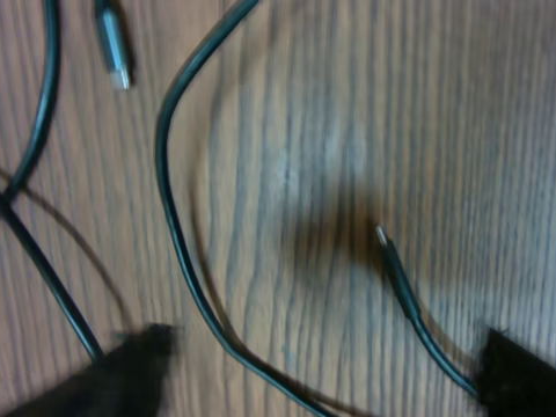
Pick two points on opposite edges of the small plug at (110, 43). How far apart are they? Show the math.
Actual size ≈ 1.1 cm
Opposite edges: (99, 46), (127, 41)
Size in pixels = √((127 − 99)² + (46 − 41)²) = 28 px
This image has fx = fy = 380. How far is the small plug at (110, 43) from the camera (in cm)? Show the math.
Depth = focal length × actual size / size in pixels = 380 × 1.1 / 28 = 14.9 cm
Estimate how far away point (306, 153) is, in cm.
14.6
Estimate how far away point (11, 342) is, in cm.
20.1
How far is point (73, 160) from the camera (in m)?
0.170
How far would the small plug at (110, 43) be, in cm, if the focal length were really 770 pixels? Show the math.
Depth = focal length × actual size / size in pixels = 770 × 1.1 / 28 = 30.3 cm
